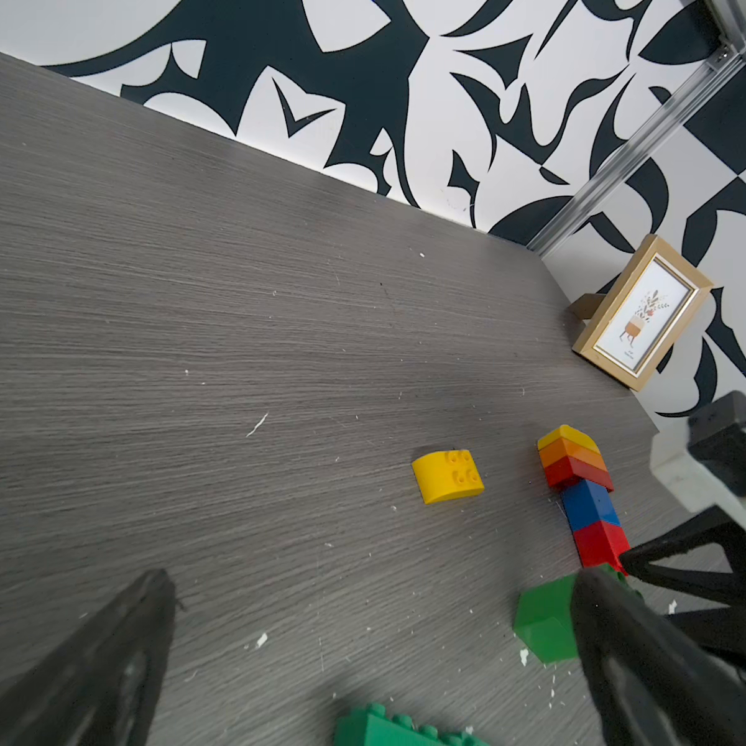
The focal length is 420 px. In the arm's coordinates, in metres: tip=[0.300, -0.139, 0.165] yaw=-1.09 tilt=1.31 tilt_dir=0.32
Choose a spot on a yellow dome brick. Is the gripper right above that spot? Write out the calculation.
Yellow dome brick: pixel (446, 477)
Where the gripper would land: (190, 702)
Offset right in the picture ≈ 0.150 m
Offset up in the picture ≈ 0.140 m
Picture right, in the arm's axes = (cos(yaw), sin(yaw)) = (cos(-1.09), sin(-1.09)) = (0.462, -0.887)
Picture up, in the arm's axes = (-sin(yaw), cos(yaw)) = (0.887, 0.462)
Move = offset right × picture right + offset up × picture up = 0.150 × (0.462, -0.887) + 0.140 × (0.887, 0.462) = (0.193, -0.068) m
Target = tip + move = (0.300, -0.139) + (0.193, -0.068) = (0.493, -0.207) m
Length of the move = √(0.193² + (-0.068)²) = 0.205 m
Lined up (within 0.02 m)? 0.205 ≥ 0.02, so no
